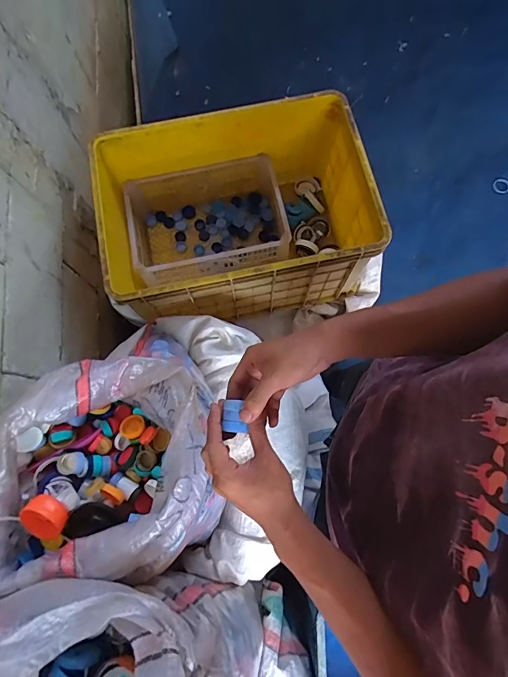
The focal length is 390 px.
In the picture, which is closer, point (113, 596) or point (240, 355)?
point (113, 596)

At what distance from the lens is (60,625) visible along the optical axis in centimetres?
47.3

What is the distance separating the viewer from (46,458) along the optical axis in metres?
0.618

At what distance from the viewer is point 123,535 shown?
52.3 centimetres

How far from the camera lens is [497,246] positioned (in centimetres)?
157.7

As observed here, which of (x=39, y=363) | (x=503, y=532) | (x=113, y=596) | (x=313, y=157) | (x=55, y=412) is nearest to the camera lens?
(x=503, y=532)

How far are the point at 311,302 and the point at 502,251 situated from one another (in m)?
0.997

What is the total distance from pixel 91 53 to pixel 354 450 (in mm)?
1506

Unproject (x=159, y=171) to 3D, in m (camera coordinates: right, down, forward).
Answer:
(-0.256, -0.449, 1.051)

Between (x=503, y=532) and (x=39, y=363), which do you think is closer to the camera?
(x=503, y=532)

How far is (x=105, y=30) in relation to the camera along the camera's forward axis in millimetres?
1472

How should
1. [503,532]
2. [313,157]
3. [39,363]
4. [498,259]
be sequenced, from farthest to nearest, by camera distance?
[498,259] > [313,157] > [39,363] > [503,532]

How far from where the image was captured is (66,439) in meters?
0.626

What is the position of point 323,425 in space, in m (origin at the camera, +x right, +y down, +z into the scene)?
(0.199, 0.248, 1.111)

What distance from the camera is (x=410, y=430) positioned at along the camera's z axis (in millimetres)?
379

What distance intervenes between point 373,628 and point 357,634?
1.8cm

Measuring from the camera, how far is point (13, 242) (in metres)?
0.730

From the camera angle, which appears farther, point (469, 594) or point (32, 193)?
point (32, 193)

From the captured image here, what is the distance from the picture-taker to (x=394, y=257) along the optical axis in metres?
1.620

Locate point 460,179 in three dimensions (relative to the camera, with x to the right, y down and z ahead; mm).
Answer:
(874, -674, 1649)

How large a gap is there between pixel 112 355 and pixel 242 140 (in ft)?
2.113

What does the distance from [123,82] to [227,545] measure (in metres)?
1.741

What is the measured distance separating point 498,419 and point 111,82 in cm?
167.6
